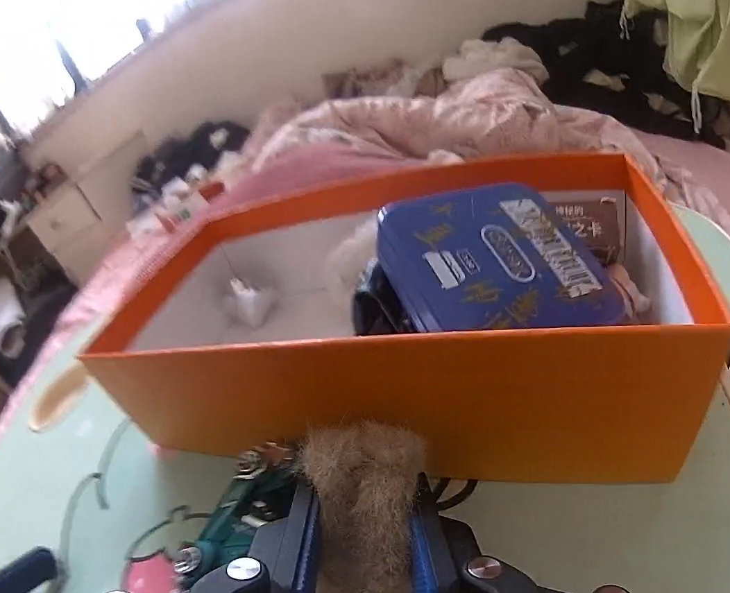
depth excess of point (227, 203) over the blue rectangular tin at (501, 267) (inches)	10.8
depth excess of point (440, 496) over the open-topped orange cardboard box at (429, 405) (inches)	0.8
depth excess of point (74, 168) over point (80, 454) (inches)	51.9
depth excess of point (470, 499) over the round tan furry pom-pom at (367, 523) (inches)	1.2
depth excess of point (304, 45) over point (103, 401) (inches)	35.8
